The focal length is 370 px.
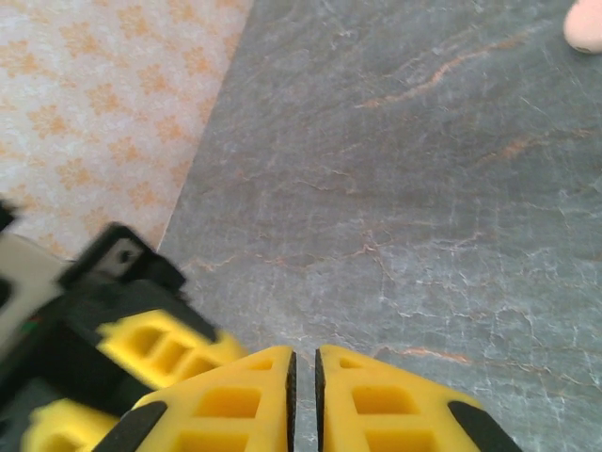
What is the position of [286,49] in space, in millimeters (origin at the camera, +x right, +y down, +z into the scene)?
(-28, -264, 558)

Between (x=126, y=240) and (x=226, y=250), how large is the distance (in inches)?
14.88

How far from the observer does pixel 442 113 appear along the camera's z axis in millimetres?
341

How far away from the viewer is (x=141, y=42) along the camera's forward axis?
2.139 feet

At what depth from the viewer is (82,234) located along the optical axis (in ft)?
2.230

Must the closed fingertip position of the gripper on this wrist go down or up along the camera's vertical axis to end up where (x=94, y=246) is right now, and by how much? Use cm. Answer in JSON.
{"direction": "up", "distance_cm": 2.6}

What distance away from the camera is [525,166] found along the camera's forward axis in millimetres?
279

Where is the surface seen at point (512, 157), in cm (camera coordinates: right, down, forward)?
(16.3, -5.1, 28.7)

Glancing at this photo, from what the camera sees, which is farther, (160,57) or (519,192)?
(160,57)

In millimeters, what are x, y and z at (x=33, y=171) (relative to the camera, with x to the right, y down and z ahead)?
(-452, -85, 606)

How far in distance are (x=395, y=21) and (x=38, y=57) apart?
0.543m

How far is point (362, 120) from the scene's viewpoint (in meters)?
0.410

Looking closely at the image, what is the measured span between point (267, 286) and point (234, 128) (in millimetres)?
289

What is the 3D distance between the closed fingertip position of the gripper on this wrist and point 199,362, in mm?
46

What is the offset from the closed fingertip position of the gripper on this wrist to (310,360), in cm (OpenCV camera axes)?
(0.6, 10.5, 28.1)

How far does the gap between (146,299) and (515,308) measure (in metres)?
0.246

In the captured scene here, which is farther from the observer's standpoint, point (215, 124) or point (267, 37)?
point (215, 124)

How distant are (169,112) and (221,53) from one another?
0.535ft

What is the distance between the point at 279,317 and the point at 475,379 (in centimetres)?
21.8

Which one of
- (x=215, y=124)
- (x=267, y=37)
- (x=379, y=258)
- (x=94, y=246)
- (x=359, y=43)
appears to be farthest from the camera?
(x=215, y=124)

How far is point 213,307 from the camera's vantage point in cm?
51.6

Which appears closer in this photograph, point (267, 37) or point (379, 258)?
point (379, 258)

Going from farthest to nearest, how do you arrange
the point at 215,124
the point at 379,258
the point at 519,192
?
the point at 215,124
the point at 379,258
the point at 519,192

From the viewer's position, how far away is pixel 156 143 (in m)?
0.718

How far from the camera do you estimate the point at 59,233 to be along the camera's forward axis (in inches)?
25.81

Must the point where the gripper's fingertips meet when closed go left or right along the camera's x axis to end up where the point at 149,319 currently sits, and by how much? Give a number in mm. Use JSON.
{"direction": "left", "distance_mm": 54}

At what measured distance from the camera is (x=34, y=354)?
125mm
